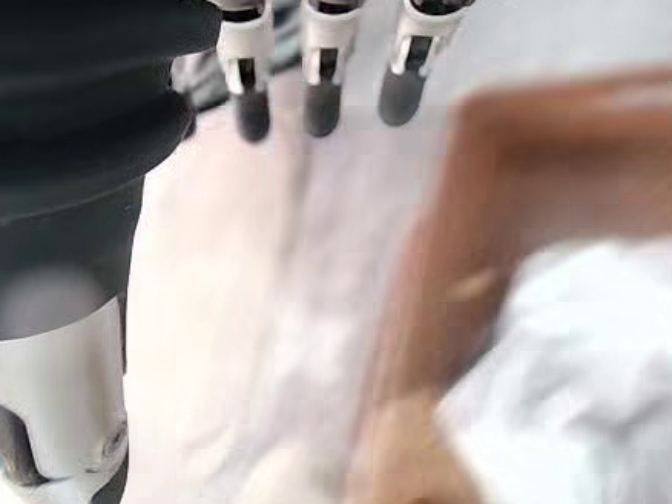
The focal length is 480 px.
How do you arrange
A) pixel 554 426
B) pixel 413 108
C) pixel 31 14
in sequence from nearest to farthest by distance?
pixel 31 14 → pixel 413 108 → pixel 554 426

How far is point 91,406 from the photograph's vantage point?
60 mm

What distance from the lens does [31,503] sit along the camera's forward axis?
6.3 centimetres

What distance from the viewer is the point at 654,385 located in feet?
1.05

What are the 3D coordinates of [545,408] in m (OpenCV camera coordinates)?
(0.133, 0.102, 0.340)

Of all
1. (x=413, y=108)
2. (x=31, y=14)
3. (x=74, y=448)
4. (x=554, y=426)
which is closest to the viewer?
(x=31, y=14)

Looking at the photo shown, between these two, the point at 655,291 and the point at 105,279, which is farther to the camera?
the point at 655,291

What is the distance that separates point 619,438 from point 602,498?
36 mm

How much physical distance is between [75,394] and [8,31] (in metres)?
0.04

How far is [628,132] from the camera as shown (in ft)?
1.39

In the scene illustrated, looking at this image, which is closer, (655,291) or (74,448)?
(74,448)

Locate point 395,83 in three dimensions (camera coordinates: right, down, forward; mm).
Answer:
(19, -56, 167)

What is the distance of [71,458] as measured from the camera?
6.0 cm

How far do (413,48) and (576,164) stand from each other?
0.34m

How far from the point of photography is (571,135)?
44.7 centimetres

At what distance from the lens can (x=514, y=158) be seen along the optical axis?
0.47 meters

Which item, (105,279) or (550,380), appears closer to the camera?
(105,279)

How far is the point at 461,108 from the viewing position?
43.5 centimetres

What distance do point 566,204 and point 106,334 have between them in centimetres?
43.3

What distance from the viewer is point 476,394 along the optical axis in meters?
0.36

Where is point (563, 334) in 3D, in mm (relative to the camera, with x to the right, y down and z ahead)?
(148, 55, 352)

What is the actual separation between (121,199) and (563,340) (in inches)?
13.70

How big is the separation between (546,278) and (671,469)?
13.2 centimetres
